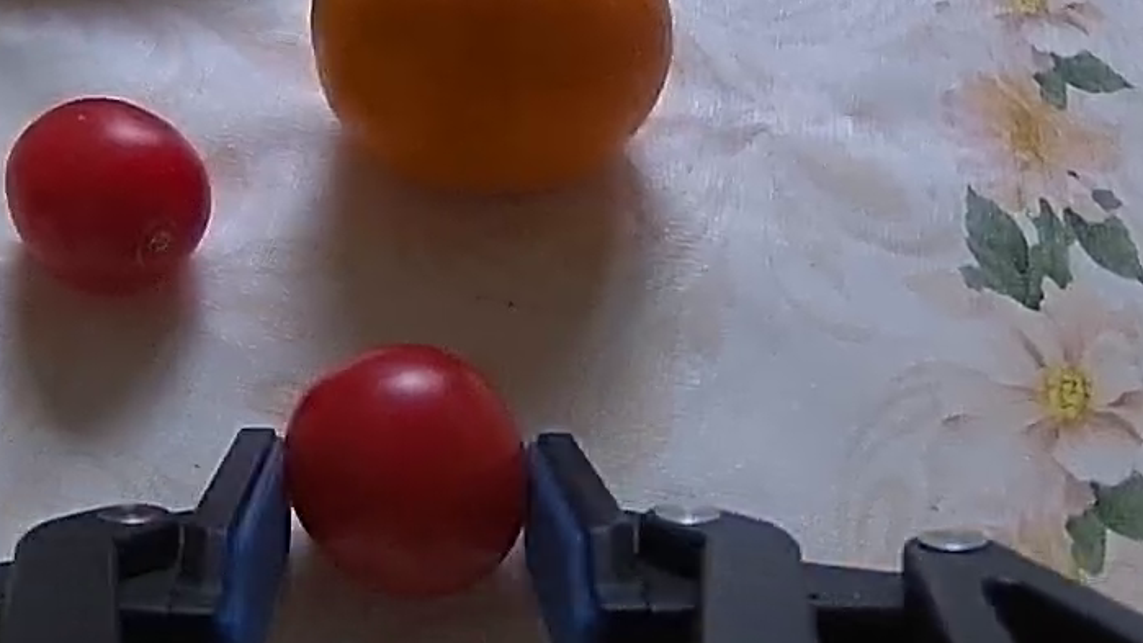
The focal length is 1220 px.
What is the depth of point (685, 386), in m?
0.177
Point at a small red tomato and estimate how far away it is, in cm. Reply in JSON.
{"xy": [407, 470], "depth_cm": 12.9}
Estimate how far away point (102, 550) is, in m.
0.091
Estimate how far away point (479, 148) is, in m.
0.180
